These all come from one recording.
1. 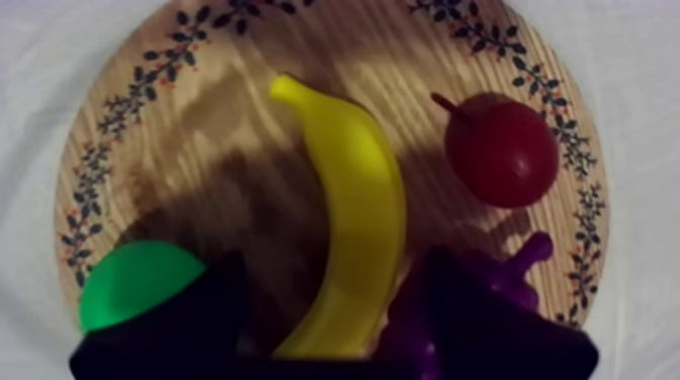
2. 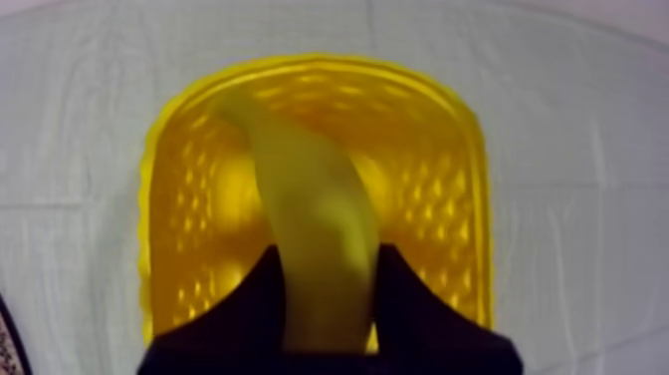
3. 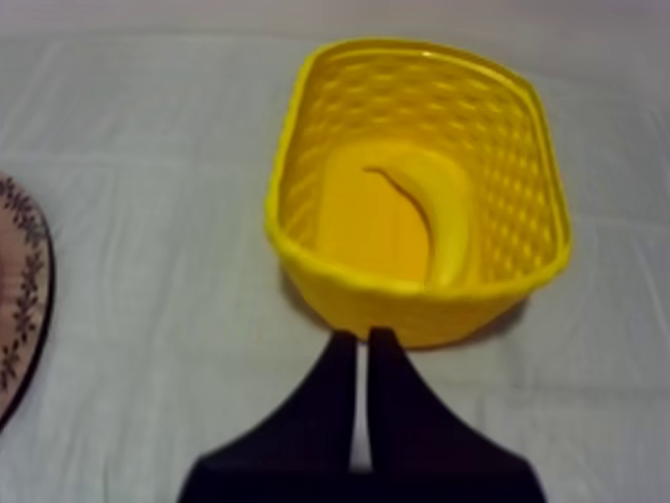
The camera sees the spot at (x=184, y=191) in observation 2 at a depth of 20.8 centimetres.
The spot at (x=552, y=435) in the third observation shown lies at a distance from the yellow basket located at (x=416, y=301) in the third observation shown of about 16.1 centimetres.
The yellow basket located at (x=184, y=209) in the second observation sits 20.8 centimetres from the camera.
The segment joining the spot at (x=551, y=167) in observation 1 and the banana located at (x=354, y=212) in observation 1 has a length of 8.6 centimetres.
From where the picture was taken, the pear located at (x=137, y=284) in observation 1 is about 13.2 centimetres away.
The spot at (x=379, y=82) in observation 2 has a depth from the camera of 21.1 centimetres.
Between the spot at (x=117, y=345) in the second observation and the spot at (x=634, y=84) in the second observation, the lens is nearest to the spot at (x=117, y=345) in the second observation.
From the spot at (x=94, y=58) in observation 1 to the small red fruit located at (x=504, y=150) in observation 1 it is 19.6 centimetres.
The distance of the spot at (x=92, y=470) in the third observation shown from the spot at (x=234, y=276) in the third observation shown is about 17.4 centimetres.
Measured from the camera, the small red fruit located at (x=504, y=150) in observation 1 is 15.0 centimetres away.
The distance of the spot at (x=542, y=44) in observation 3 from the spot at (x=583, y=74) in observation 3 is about 6.7 centimetres.
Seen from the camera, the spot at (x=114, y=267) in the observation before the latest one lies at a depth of 25.7 centimetres.
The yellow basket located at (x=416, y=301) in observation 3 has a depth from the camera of 26.4 centimetres.
